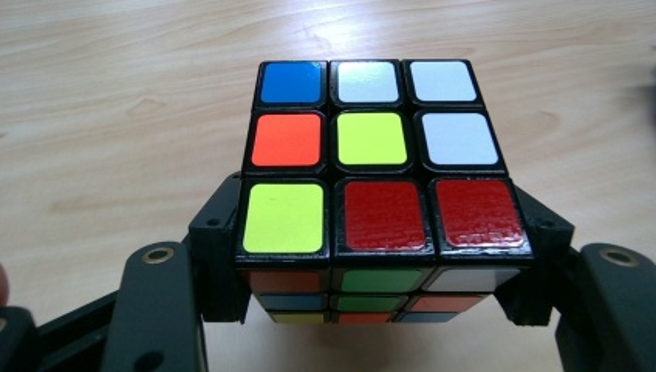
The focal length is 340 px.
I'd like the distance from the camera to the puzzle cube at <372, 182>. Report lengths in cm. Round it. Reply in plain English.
8 centimetres from the camera.

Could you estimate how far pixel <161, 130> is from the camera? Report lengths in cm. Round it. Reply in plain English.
Approximately 18 centimetres.

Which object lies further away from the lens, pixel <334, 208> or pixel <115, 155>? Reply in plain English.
Pixel <115, 155>, by depth.

